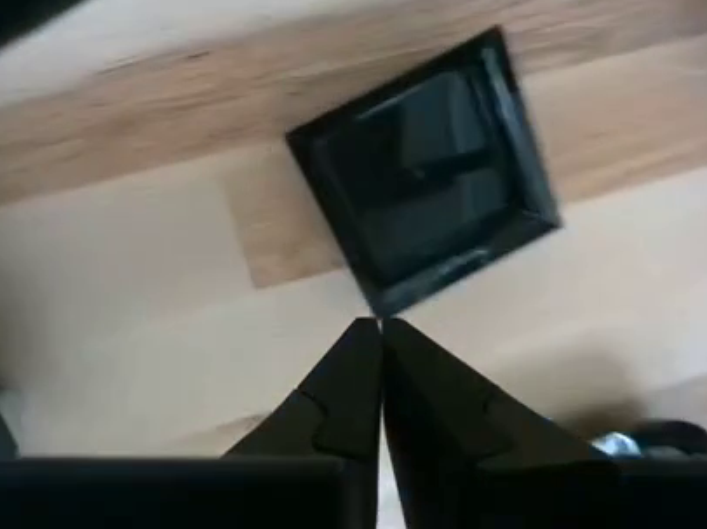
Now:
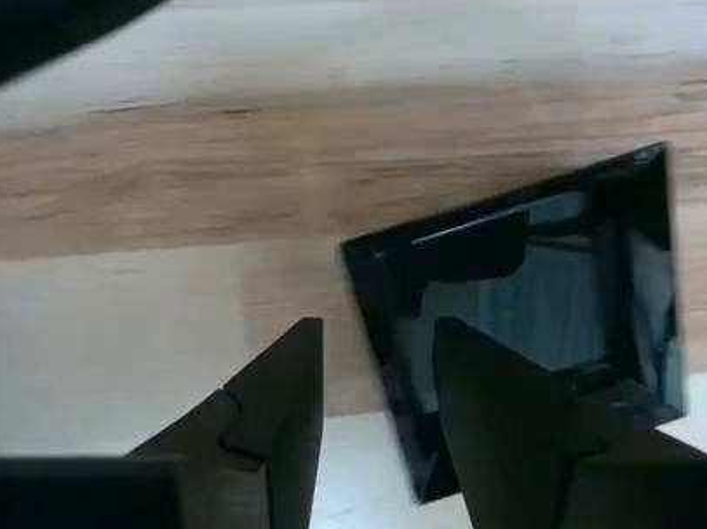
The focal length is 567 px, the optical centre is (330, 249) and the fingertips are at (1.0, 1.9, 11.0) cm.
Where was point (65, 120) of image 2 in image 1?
[76, 83]
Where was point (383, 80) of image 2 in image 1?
[300, 15]
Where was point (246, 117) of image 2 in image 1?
[204, 59]
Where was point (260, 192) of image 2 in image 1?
[224, 113]
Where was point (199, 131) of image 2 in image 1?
[172, 75]
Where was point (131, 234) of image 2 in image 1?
[137, 159]
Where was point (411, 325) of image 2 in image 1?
[353, 196]
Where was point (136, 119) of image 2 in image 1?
[126, 73]
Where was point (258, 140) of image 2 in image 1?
[216, 74]
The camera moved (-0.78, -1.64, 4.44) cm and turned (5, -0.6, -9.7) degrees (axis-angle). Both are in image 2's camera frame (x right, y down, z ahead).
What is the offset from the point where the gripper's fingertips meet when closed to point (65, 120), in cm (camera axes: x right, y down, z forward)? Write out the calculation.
Same point in image 1: (76, 83)
Lens distortion: small
Without the rotation = (76, 83) rotated by (-5, 0.6, 9.7) degrees = (116, 97)
Parallax in x = 116 - 65 = 51 px
Pixels from centre = 116 - 330 = -214 px
Depth = (focal length * move right - pixels from centre * move ahead) / parallax = (567 * (-0.78) - (-214) * 4.44) / 51 = (-442.26 - (-950.16)) / 51 = 507.9 / 51 = 10.0 cm
Right of the camera = (x - centre x) * depth / focal length = (65 - 330) * 10.0 / 567 = -4.7 cm
Down from the camera = (y - centre y) * depth / focal length = (120 - 249) * 10.0 / 567 = -2.3 cm
Offset = (right, down, depth) - fingertips = (-4.7, -2.3, 10.0) - (1.0, 1.9, 11.0) = (-5.7, -4.2, -1.0) cm
Is that point where the fingertips would close? no
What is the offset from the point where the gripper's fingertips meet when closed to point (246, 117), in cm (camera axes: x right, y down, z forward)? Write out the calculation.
Same point in image 1: (204, 59)
Lens distortion: small
Without the rotation = (204, 59) rotated by (-5, 0.6, 9.7) degrees = (242, 95)
Parallax in y = 95 - 117 = -22 px
Pixels from centre = 95 - 249 = -154 px
Depth = (focal length * move down - pixels from centre * move ahead) / parallax = (567 * (-1.64) - (-154) * 4.44) / (-22) = (-929.88 - (-683.76)) / (-22) = -246.12 / (-22) = 11.2 cm
Right of the camera = (x - centre x) * depth / focal length = (246 - 330) * 11.2 / 567 = -1.7 cm
Down from the camera = (y - centre y) * depth / focal length = (117 - 249) * 11.2 / 567 = -2.6 cm
Offset = (right, down, depth) - fingertips = (-1.7, -2.6, 11.2) - (1.0, 1.9, 11.0) = (-2.7, -4.5, 0.2) cm
Is that point where the fingertips would close? no
